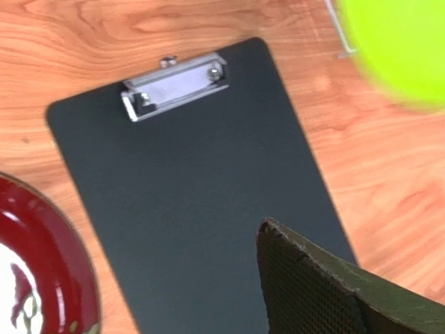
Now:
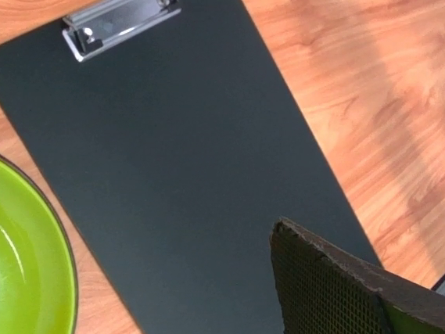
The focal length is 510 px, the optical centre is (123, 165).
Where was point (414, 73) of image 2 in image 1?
[439, 167]
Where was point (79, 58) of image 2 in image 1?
[134, 118]
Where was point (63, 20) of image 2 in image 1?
[124, 83]
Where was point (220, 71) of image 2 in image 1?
[258, 145]
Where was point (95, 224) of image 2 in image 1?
[130, 272]
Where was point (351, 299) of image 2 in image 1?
on the gripper
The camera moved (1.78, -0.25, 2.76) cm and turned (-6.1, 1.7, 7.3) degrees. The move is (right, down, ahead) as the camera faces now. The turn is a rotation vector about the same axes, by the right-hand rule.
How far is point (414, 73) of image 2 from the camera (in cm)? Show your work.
In image 1: (439, 167)
Lens distortion: small
Without the rotation = (439, 167) rotated by (6.1, -1.7, -7.3) degrees = (416, 74)
Disparity in x = 416 − 414 = 2 px, too small to triangulate
Depth by eye ≈ 51.4 cm
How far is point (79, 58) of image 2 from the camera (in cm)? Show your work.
In image 1: (134, 118)
Lens distortion: small
Without the rotation = (134, 118) rotated by (6.1, -1.7, -7.3) degrees = (109, 63)
Disparity in x = 109 − 79 = 30 px
Pixels from centre = 109 − 123 = -14 px
Depth = (focal length × move right − pixels from centre × move ahead) / disparity = (510 × 1.78 − (-14) × 2.76) / 30 = (907.8 − (-38.64)) / 30 = 946.44 / 30 = 31.5 cm
